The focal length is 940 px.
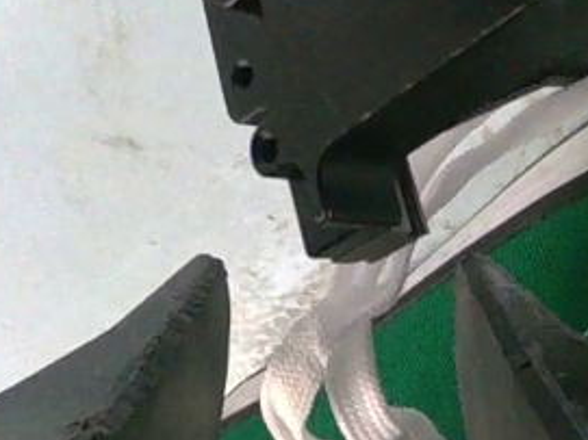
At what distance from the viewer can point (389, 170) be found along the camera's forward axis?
0.304ft

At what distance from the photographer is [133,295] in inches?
11.40

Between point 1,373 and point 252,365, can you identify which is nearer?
point 252,365

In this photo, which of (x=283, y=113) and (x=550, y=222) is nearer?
(x=283, y=113)

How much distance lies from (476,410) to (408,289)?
2.56 inches

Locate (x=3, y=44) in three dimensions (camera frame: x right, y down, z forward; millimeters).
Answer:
(-86, -52, 278)

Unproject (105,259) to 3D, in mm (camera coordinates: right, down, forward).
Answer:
(-57, 12, 290)

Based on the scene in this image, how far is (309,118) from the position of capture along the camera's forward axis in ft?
0.291

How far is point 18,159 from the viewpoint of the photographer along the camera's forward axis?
11.61 inches

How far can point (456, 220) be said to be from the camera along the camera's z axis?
19.1 centimetres

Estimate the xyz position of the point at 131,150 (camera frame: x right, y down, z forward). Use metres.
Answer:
(-0.045, -0.020, 0.265)

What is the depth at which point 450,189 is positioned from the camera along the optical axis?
0.637 ft

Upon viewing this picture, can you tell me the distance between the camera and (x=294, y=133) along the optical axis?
91 millimetres

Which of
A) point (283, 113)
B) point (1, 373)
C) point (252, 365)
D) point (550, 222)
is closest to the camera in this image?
point (283, 113)

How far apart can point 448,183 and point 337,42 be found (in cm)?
11.3

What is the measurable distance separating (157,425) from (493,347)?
0.040m

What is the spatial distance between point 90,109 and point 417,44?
0.202 metres

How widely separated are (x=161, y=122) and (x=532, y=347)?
0.551 feet

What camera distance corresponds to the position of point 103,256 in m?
0.290

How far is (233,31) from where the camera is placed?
10.1cm

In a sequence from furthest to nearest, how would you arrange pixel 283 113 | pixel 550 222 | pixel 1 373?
pixel 1 373
pixel 550 222
pixel 283 113

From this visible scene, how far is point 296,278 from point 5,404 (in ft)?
0.517
